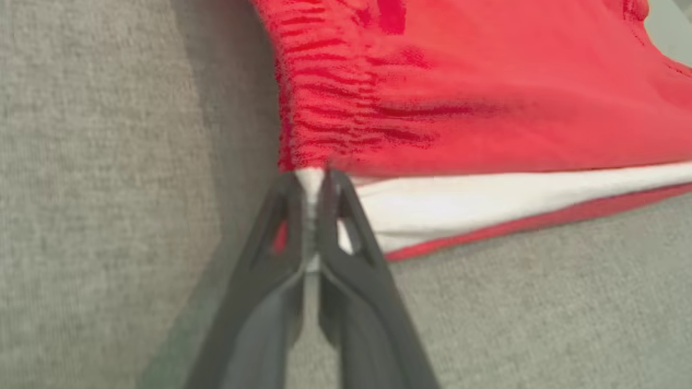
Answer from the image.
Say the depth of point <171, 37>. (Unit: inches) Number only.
4.9

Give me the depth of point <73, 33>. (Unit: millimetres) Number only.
108

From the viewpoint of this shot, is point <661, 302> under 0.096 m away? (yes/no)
no

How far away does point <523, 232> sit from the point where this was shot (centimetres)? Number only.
17.7

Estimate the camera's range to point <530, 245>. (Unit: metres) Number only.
0.176

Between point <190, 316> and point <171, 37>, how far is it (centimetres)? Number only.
6.7

